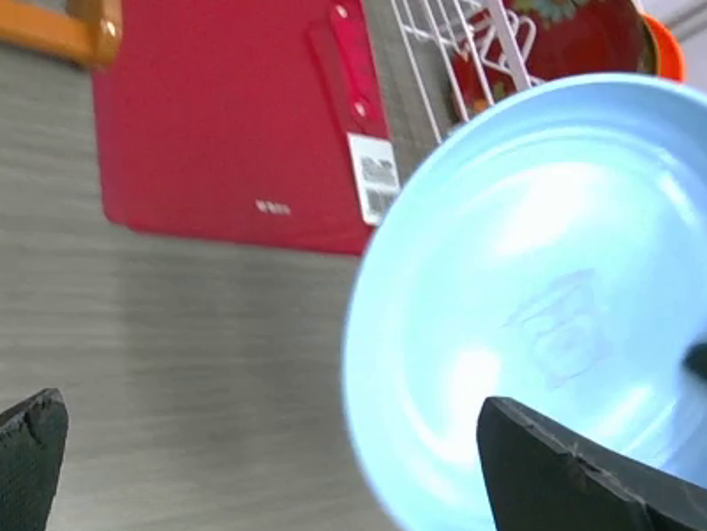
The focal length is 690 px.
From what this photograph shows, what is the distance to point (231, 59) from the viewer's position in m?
0.461

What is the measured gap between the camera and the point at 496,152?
262 mm

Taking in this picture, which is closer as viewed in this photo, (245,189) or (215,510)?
(215,510)

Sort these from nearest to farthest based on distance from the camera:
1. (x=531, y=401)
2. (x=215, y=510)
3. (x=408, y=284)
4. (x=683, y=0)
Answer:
1. (x=408, y=284)
2. (x=531, y=401)
3. (x=215, y=510)
4. (x=683, y=0)

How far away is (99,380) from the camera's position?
324 millimetres

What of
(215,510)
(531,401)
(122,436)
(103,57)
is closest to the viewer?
(531,401)

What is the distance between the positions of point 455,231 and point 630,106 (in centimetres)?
7.6

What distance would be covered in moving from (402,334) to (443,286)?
2.5 centimetres

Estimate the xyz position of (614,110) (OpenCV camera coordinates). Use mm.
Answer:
(94, -56, 264)

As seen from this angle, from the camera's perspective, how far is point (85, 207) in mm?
351

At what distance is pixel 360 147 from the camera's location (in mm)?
519

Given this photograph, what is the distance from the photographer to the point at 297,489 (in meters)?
0.383

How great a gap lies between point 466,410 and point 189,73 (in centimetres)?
27.6

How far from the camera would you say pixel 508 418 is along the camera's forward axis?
0.134 meters

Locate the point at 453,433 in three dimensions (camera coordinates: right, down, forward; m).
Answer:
(0.040, 0.067, 0.277)

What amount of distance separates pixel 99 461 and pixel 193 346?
82 mm

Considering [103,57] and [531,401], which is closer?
[531,401]

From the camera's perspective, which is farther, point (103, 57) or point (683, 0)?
point (683, 0)

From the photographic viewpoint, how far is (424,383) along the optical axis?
268 millimetres

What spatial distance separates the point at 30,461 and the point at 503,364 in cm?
20.2

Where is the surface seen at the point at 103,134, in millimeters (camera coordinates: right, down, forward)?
(-137, -71, 373)

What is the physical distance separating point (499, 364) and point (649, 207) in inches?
3.38

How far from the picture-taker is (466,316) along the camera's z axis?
274mm
